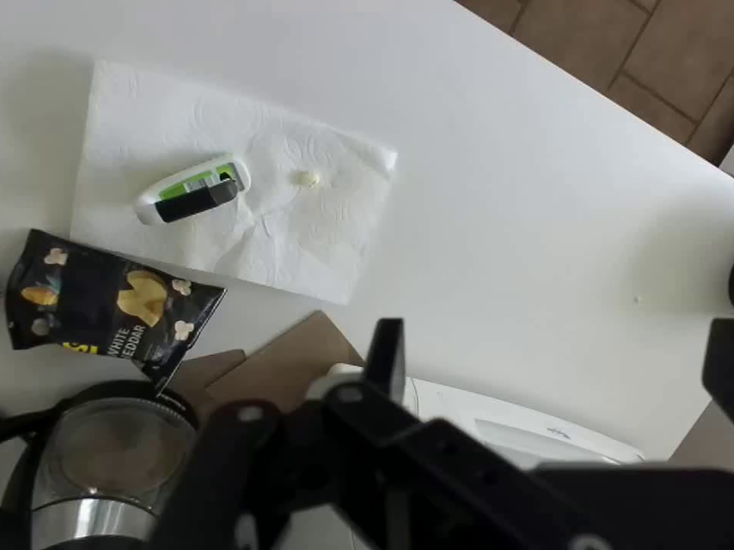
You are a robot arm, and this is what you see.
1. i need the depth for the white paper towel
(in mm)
609 millimetres
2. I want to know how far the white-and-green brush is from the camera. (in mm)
506 millimetres
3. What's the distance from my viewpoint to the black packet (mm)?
529 millimetres
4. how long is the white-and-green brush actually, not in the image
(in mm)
103 millimetres
